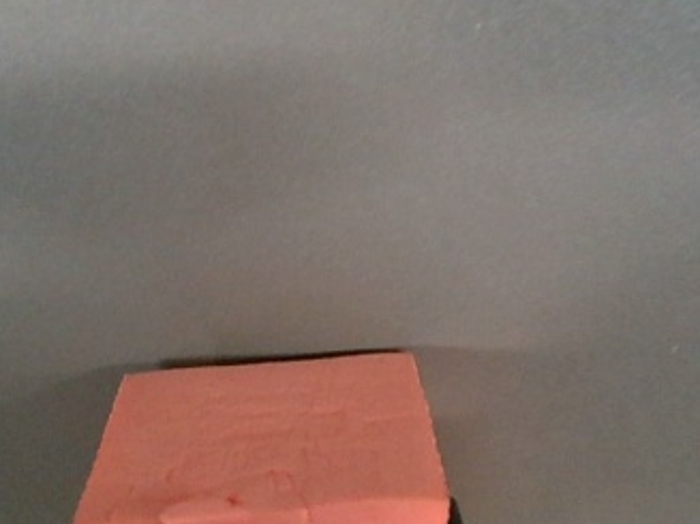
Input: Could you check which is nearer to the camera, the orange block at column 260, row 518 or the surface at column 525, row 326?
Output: the orange block at column 260, row 518
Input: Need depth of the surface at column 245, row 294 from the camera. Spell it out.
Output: seventeen centimetres
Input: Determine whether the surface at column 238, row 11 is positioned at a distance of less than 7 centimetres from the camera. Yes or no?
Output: no
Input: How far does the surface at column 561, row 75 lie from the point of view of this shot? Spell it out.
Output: fifteen centimetres
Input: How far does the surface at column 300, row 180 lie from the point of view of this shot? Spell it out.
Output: sixteen centimetres
